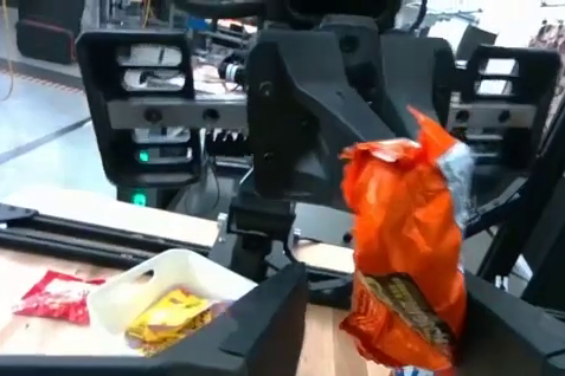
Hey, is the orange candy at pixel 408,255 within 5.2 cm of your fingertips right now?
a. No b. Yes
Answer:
b.
